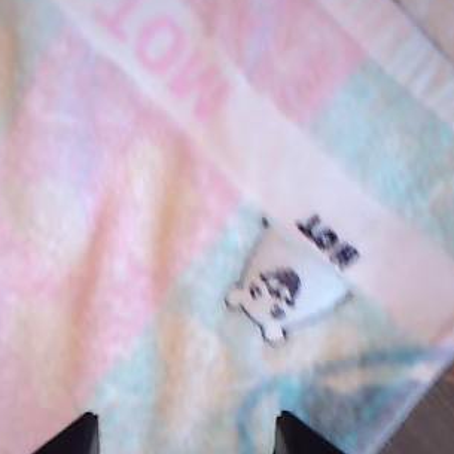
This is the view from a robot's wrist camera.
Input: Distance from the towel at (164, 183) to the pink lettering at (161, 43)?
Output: Approx. 45 millimetres
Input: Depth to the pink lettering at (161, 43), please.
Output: Approx. 218 millimetres
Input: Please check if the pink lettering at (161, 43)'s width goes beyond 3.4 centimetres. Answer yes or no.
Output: No
